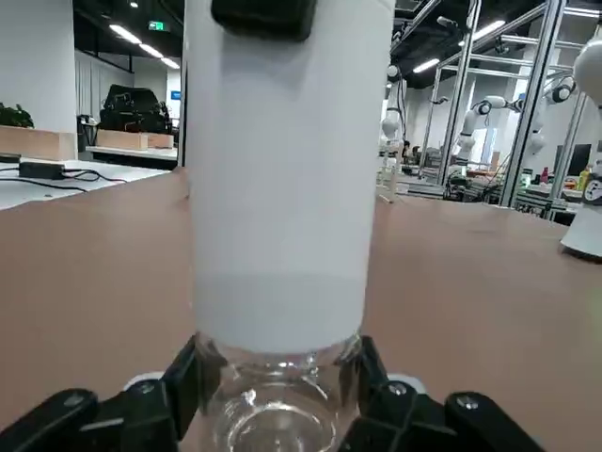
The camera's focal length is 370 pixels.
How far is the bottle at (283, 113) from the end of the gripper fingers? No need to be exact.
Roughly 4in.

